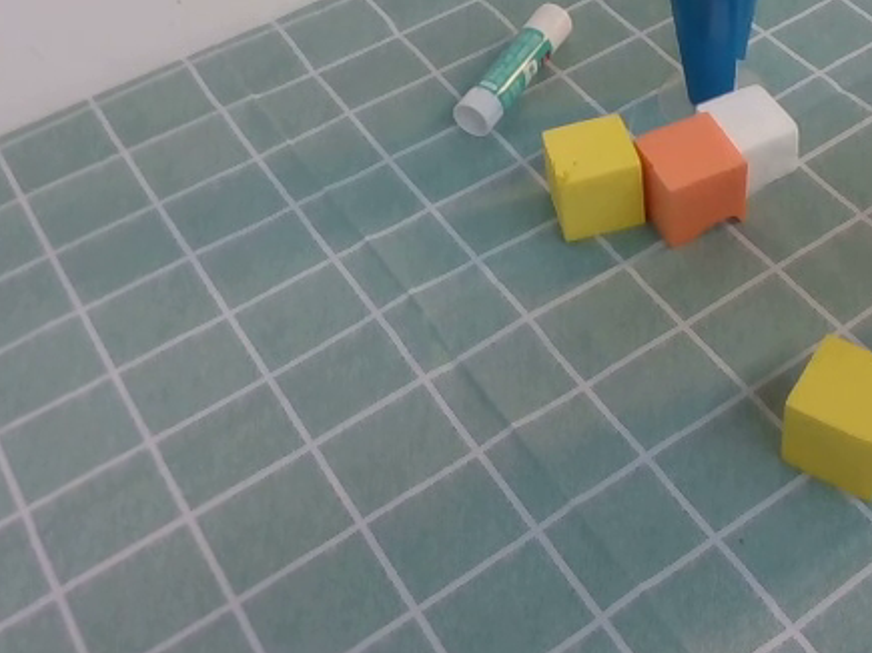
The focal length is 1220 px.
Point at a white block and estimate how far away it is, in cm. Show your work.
Location: (748, 115)
Opposite edges: (732, 92), (781, 175)
Size in pixels = sqrt((781 - 732)^2 + (175 - 92)^2) = 96 px
Real size ≈ 4.1 cm
Distance from the camera = focal length * real size / size in pixels = 1220 * 4.1 / 96 = 52.1 cm
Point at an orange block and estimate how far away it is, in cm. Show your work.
Location: (696, 171)
Opposite edges: (672, 125), (711, 224)
Size in pixels = sqrt((711 - 672)^2 + (224 - 125)^2) = 106 px
Real size ≈ 4.4 cm
Distance from the camera = focal length * real size / size in pixels = 1220 * 4.4 / 106 = 50.6 cm
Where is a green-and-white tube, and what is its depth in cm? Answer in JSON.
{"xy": [486, 101], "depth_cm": 55.2}
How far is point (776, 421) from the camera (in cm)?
44.4
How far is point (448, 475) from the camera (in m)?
0.437
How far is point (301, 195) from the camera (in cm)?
54.1
